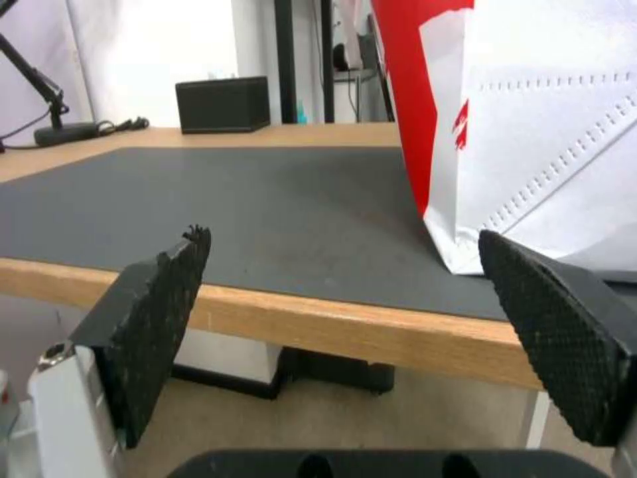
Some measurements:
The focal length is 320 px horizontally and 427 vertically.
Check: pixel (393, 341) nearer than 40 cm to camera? Yes.
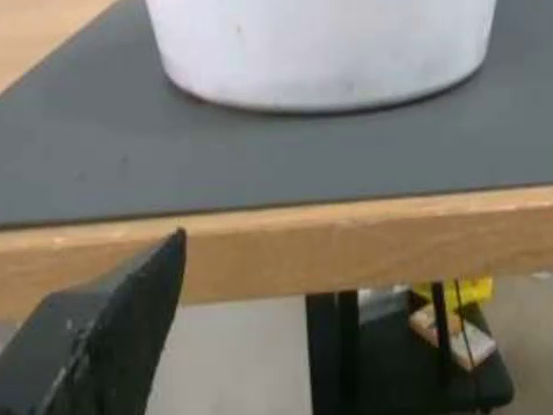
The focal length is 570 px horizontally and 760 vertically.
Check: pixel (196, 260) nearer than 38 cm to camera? Yes.
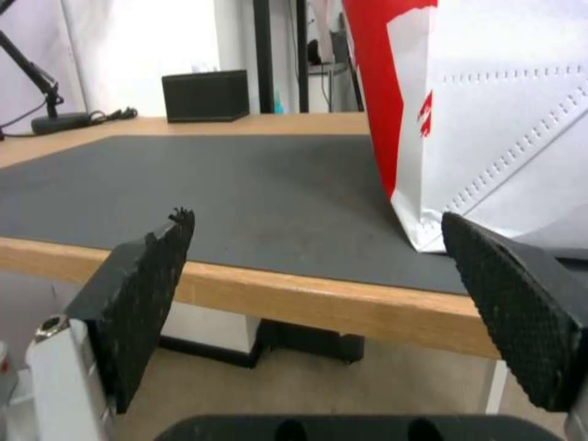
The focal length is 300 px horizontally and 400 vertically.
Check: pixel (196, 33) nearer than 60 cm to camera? No.
